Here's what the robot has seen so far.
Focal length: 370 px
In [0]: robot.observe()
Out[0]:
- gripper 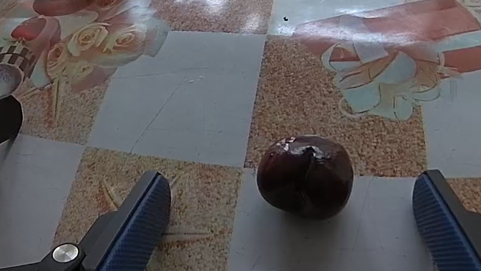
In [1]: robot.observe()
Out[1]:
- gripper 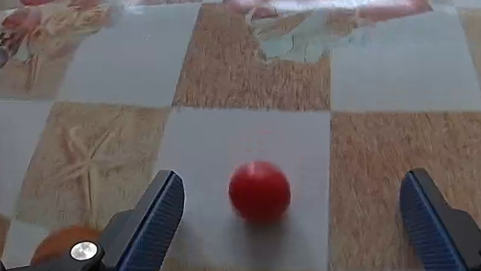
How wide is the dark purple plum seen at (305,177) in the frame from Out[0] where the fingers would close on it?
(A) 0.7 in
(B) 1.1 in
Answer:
B
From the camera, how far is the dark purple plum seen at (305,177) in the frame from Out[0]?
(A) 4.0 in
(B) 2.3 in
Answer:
A
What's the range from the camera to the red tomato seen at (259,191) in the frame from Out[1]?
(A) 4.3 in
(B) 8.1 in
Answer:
A
